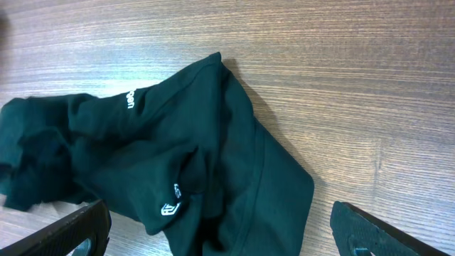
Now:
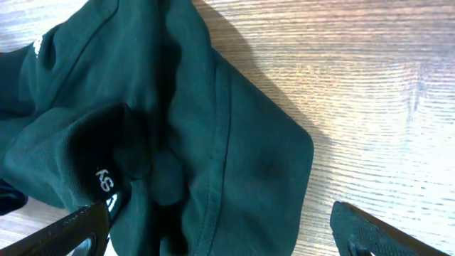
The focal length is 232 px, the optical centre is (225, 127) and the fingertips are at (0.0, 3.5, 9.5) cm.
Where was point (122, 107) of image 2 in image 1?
[198, 146]
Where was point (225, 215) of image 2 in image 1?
[255, 224]
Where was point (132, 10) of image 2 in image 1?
[204, 87]
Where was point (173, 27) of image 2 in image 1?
[229, 100]
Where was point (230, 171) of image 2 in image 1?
[261, 194]
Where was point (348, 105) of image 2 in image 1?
[337, 161]
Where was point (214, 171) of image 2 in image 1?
[250, 193]
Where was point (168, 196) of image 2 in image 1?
[211, 211]
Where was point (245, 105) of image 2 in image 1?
[272, 153]
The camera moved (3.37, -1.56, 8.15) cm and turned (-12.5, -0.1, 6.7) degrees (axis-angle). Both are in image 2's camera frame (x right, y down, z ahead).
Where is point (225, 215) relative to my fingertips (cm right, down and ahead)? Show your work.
Match in image 1: (255, 224)
Lens distortion: small
Without the rotation = (255, 224) rotated by (12.5, 0.1, -6.7) degrees = (261, 165)
Disparity in y = 165 − 215 = -50 px
Pixels from centre = 165 − 127 = 38 px
Depth = (focal length × move down − pixels from centre × move ahead) ÷ disparity = (232 × (-1.56) − 38 × 8.15) ÷ (-50) = (-361.92 − 309.7) ÷ (-50) = -671.62 ÷ (-50) = 13.4 cm
Right of the camera = (x − centre x) × depth ÷ focal length = (225 − 225) × 13.4 ÷ 232 = 0.0 cm
Down from the camera = (y − centre y) × depth ÷ focal length = (215 − 127) × 13.4 ÷ 232 = 5.1 cm
Offset = (right, down, depth) − fingertips = (0.0, 5.1, 13.4) − (0.0, 3.5, 9.5) = (0.0, 1.6, 3.9) cm
Is that point where the fingertips would close? no
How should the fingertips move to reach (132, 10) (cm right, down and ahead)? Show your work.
Match in image 1: (204, 87)
Lens distortion: small
Without the rotation = (204, 87) rotated by (12.5, 0.1, -6.7) degrees = (195, 35)
Disparity in x = 195 − 132 = 63 px
Pixels from centre = 195 − 225 = -30 px
Depth = (focal length × move right − pixels from centre × move ahead) ÷ disparity = (232 × 3.37 − (-30) × 8.15) ÷ 63 = (781.84 − (-244.5)) ÷ 63 = 1026.34 ÷ 63 = 16.3 cm
Right of the camera = (x − centre x) × depth ÷ focal length = (132 − 225) × 16.3 ÷ 232 = -6.5 cm
Down from the camera = (y − centre y) × depth ÷ focal length = (10 − 127) × 16.3 ÷ 232 = -8.2 cm
Offset = (right, down, depth) − fingertips = (-6.5, -8.2, 16.3) − (0.0, 3.5, 9.5) = (-6.5, -11.7, 6.8) cm
Is that point where the fingertips would close? no
